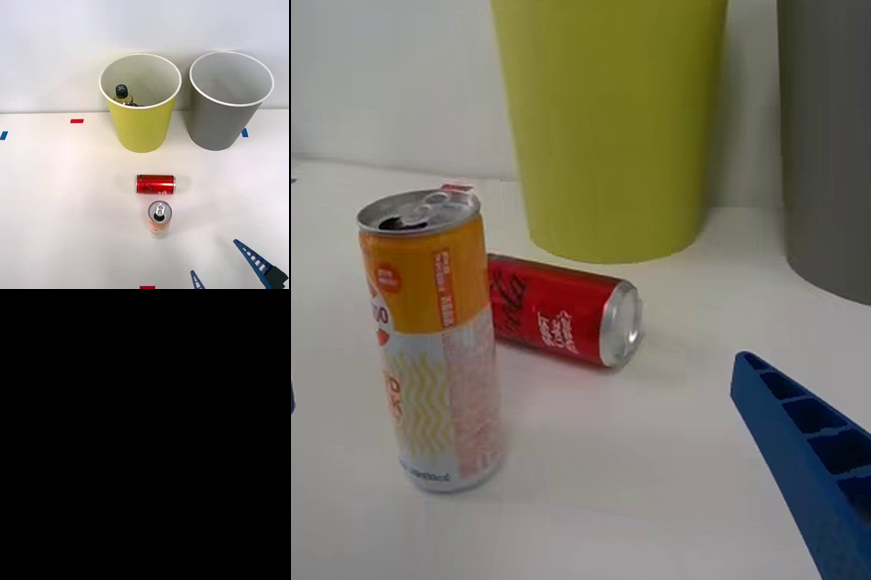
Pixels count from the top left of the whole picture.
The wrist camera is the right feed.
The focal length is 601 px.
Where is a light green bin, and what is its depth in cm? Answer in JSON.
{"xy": [609, 112], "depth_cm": 44.4}
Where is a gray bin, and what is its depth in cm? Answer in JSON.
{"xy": [830, 118], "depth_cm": 38.0}
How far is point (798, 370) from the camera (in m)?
0.34
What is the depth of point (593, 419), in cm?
31.7
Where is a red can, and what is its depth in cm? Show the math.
Pixel: (563, 309)
Edge pixels: (552, 356), (570, 269)
Size in the image = sqrt((570 - 552)**2 + (356 - 269)**2) = 89 px
True size ~ 5.4 cm
Distance from the camera = focal length * true size / size in the image = 601 * 5.4 / 89 = 36.5 cm
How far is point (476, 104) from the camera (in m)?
0.71
